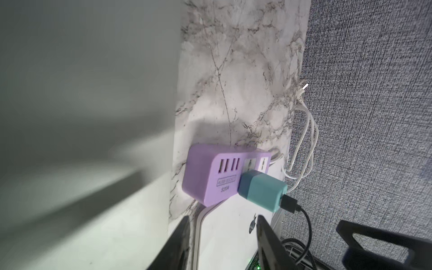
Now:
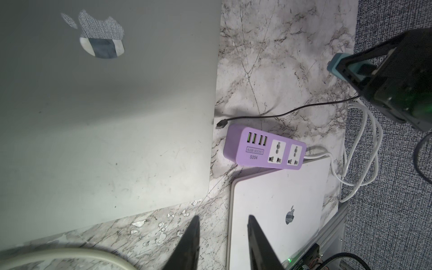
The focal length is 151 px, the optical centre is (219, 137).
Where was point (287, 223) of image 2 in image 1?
[250, 231]
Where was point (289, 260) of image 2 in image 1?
[247, 262]
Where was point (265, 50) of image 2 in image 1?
[238, 41]
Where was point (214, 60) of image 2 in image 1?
[174, 43]
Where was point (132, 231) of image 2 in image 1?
out of view
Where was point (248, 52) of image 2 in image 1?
[220, 38]
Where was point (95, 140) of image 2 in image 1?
out of view
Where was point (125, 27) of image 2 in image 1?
out of view
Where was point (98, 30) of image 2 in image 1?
out of view
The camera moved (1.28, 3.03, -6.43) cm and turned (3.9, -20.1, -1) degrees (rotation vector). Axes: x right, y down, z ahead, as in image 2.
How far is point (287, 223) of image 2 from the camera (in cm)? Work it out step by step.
Match in image 1: (250, 231)
Lens distortion: small, but non-square pixels can throw off triangulation
Depth by eye: about 31.4 cm
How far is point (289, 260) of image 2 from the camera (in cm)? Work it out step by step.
Match in image 1: (247, 262)
Lens distortion: small, but non-square pixels can throw off triangulation
Depth by eye: about 36.7 cm
